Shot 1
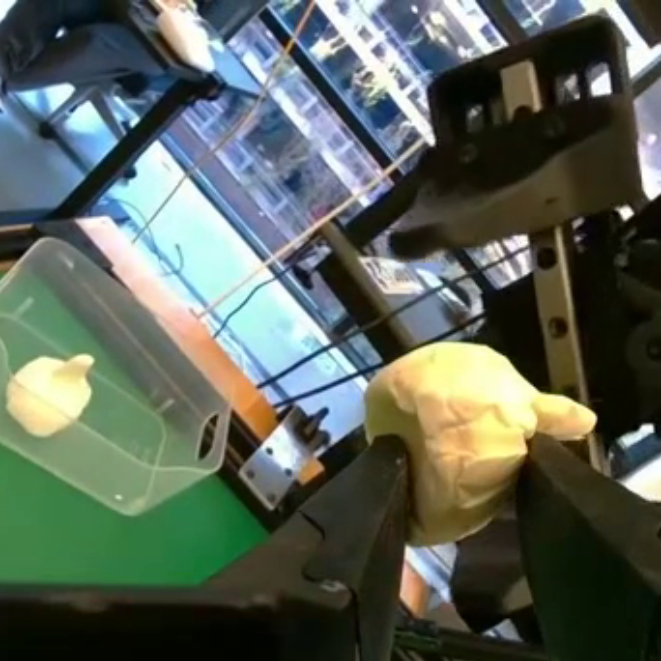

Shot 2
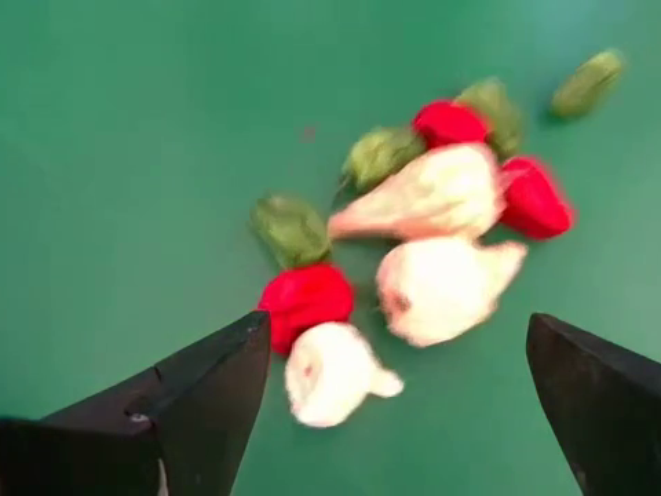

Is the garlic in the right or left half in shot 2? right
